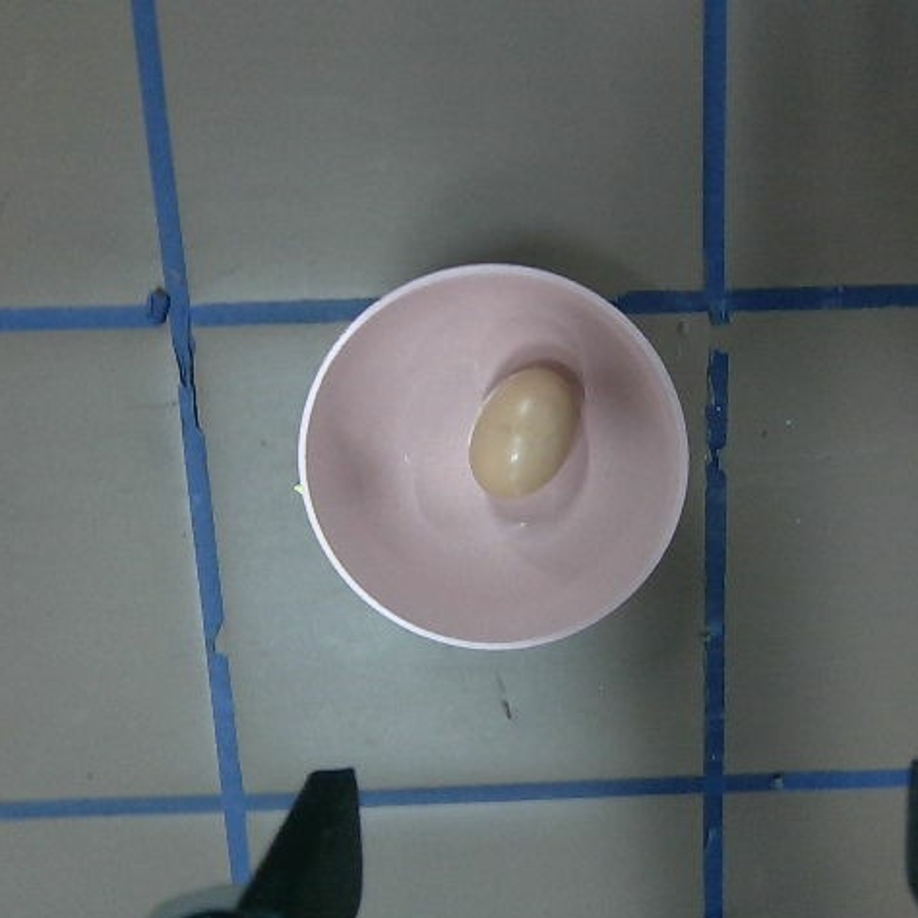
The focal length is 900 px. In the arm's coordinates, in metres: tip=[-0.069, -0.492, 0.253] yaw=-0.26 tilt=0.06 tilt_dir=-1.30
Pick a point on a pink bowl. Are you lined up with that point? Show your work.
Pink bowl: pixel (463, 566)
Where the gripper would land: (570, 502)
Error right in the picture ≈ -0.048 m
Error up in the picture ≈ -0.023 m
Picture right, in the arm's axes = (cos(yaw), sin(yaw)) = (cos(-0.26), sin(-0.26)) = (0.966, -0.257)
Picture up, in the arm's axes = (-sin(yaw), cos(yaw)) = (0.257, 0.966)
Move = error right × picture right + error up × picture up = -0.048 × (0.966, -0.257) + (-0.023) × (0.257, 0.966) = (-0.052, -0.010) m
Goal = tip + move = (-0.069, -0.492) + (-0.052, -0.010) = (-0.121, -0.502) m
Length of the move = √((-0.052)² + (-0.010)²) = 0.053 m
Lined up (within 0.02 m)? 0.053 ≥ 0.02, so no
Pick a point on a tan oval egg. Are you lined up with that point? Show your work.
Tan oval egg: pixel (523, 434)
Where the gripper would land: (570, 502)
Error right in the picture ≈ -0.021 m
Error up in the picture ≈ 0.035 m
Picture right, in the arm's axes = (cos(yaw), sin(yaw)) = (cos(-0.26), sin(-0.26)) = (0.966, -0.257)
Picture up, in the arm's axes = (-sin(yaw), cos(yaw)) = (0.257, 0.966)
Move = error right × picture right + error up × picture up = -0.021 × (0.966, -0.257) + 0.035 × (0.257, 0.966) = (-0.011, 0.039) m
Goal = tip + move = (-0.069, -0.492) + (-0.011, 0.039) = (-0.080, -0.453) m
Length of the move = √((-0.011)² + 0.039²) = 0.041 m
Lined up (within 0.02 m)? 0.041 ≥ 0.02, so no
